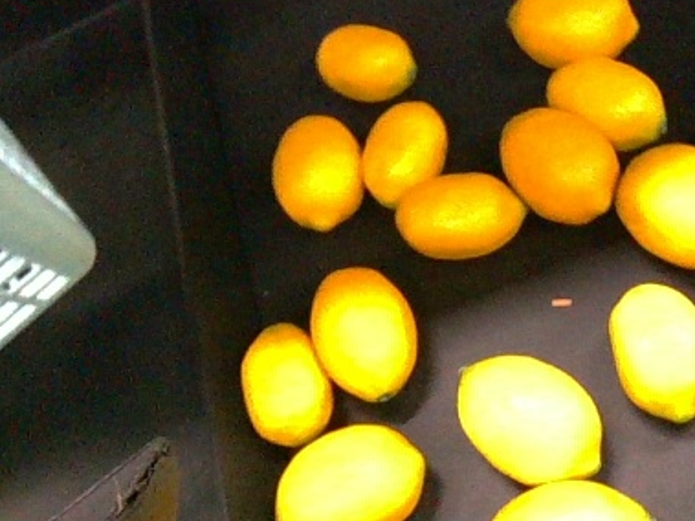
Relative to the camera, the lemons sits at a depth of 39.4 cm.
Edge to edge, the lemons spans 7.8 cm.
